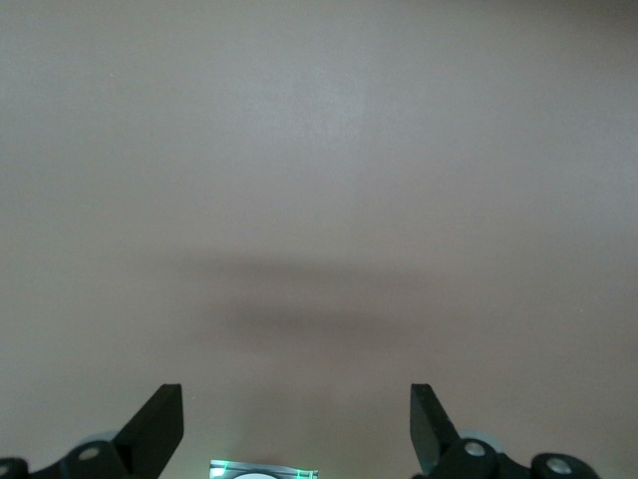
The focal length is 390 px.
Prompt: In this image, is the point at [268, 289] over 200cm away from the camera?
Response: no

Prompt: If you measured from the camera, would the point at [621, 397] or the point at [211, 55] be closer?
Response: point at [211, 55]

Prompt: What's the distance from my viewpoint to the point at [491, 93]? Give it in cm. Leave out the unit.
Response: 58.3

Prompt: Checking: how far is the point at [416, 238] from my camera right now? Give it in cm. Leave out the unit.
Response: 62.5

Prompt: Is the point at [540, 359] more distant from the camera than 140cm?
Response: no

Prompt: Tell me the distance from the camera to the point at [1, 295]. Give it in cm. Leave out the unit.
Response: 63.2

